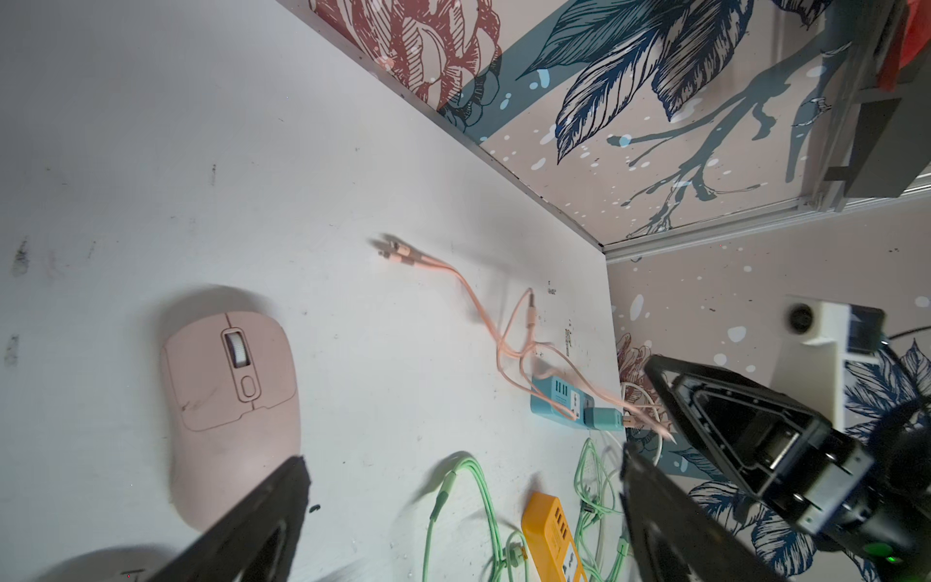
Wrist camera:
lateral correction for the pink mouse at (228, 362) - left 12.0 centimeters
forward reach from the gripper tips to the pink mouse at (228, 362) - 7.0 centimeters
